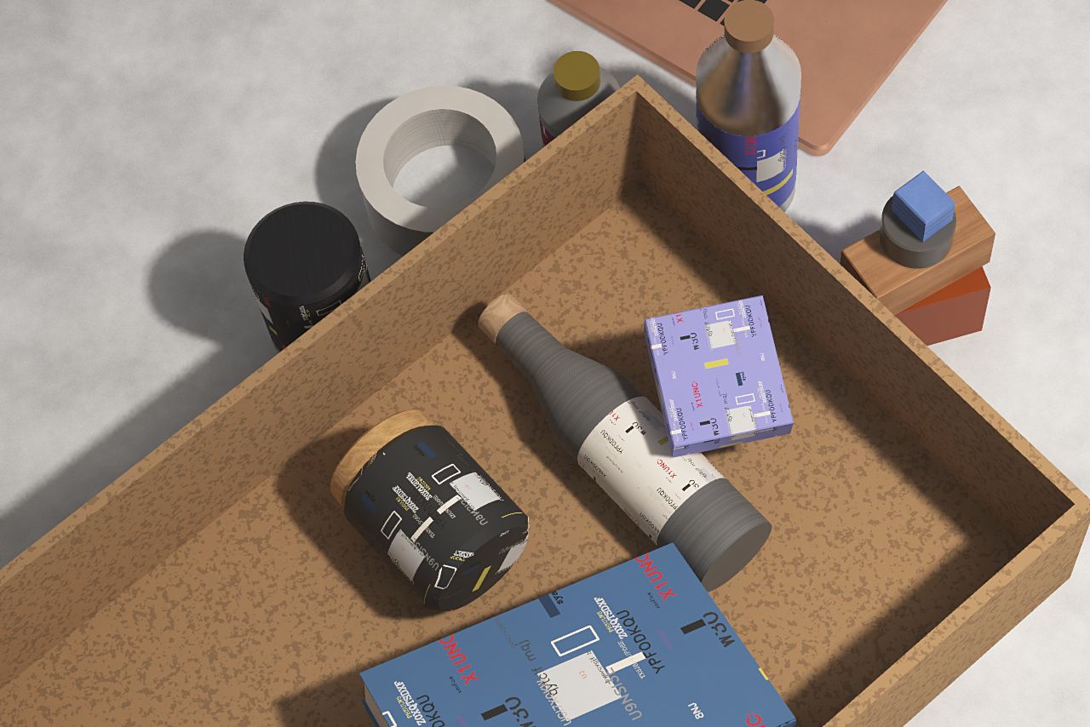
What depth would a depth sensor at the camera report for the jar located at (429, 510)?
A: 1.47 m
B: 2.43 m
A: 1.47 m

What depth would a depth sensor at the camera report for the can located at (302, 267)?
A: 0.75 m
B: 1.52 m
B: 1.52 m

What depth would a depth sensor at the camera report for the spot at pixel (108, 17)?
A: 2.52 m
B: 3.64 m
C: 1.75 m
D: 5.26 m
C: 1.75 m

